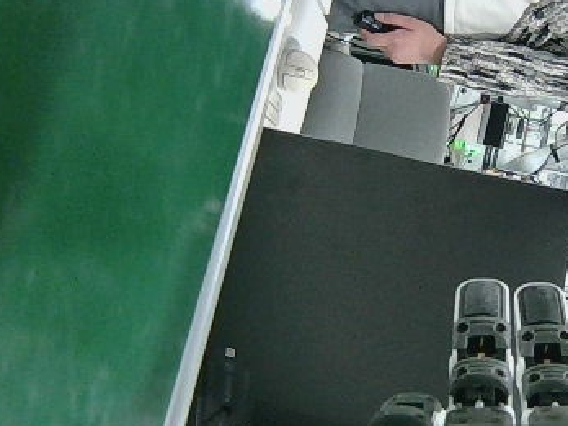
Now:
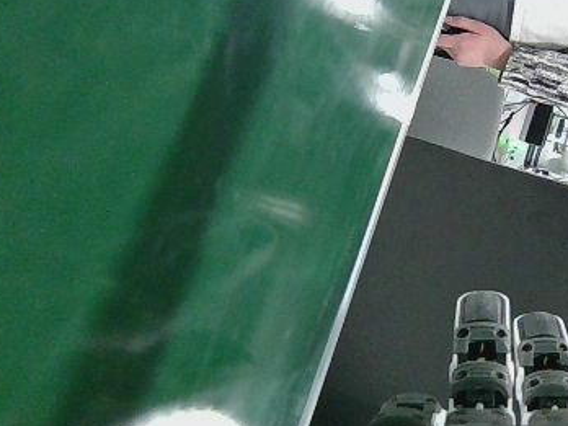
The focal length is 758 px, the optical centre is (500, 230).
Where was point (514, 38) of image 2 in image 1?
[449, 31]
